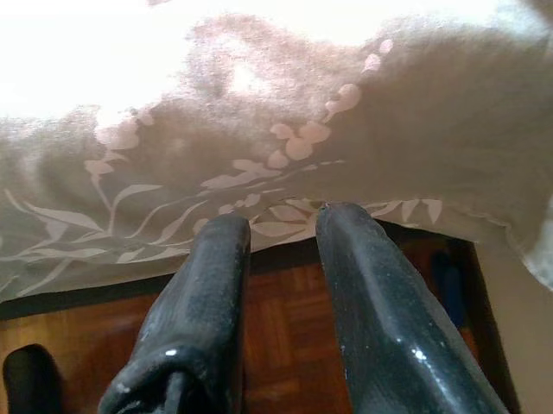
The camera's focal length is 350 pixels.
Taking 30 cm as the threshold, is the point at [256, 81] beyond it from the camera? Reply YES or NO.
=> NO
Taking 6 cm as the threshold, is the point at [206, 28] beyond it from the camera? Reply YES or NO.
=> YES
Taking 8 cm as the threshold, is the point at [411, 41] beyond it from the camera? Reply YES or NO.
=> YES
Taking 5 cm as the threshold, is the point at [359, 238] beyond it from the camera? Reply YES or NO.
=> YES
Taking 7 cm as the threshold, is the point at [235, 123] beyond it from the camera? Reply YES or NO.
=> YES
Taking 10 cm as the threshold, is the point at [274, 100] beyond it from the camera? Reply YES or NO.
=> YES
